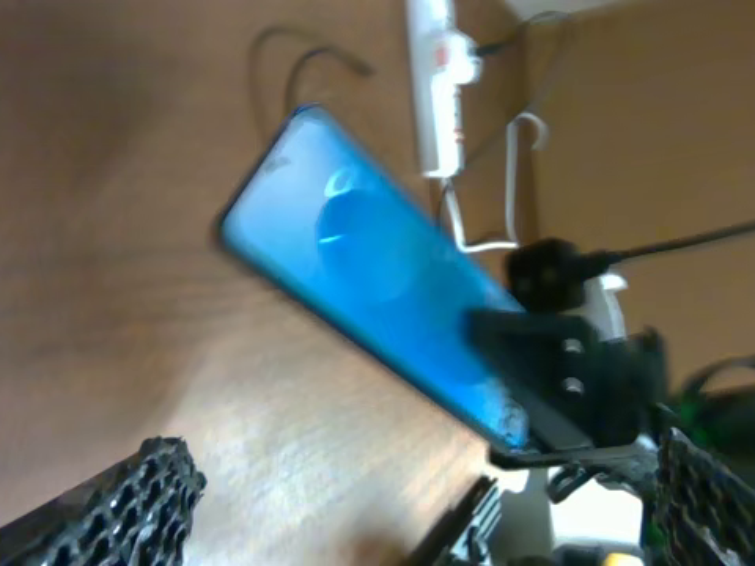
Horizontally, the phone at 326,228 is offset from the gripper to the left.
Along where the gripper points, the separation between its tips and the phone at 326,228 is 0.101 m.
